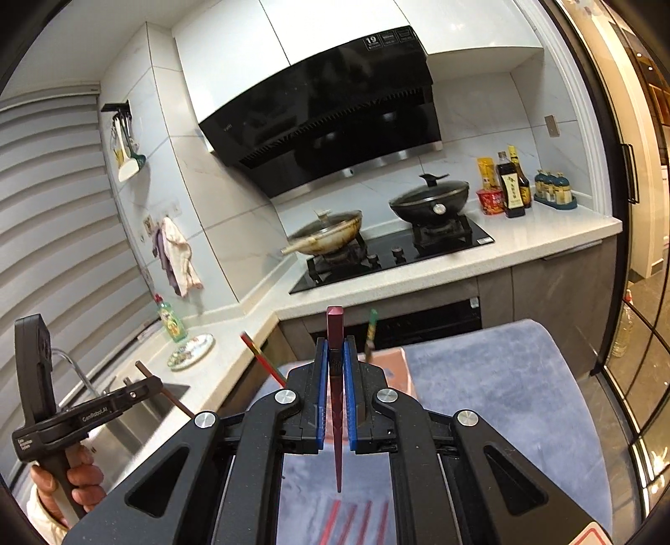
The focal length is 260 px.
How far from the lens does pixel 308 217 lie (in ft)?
4.399

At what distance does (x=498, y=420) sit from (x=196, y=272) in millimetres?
1041

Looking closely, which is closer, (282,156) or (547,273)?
(547,273)

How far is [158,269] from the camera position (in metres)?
0.970

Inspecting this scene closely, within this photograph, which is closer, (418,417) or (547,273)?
(418,417)

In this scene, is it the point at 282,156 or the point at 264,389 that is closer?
the point at 264,389

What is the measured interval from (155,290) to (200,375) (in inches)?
26.13

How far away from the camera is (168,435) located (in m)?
0.424

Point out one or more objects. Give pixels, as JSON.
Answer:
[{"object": "dark red chopstick", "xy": [336, 377]}]

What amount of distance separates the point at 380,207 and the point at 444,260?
58.4cm

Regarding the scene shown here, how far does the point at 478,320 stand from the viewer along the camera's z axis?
75.7 cm

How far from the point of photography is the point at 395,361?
35.3 centimetres

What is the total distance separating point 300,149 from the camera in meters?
1.042

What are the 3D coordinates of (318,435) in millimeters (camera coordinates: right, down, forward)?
(-5, 45, 67)

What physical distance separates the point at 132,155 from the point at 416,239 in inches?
46.85

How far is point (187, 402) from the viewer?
533 millimetres

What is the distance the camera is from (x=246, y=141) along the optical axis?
2.935ft

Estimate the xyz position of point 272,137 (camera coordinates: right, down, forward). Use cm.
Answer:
(-25.3, -56.8, 89.2)
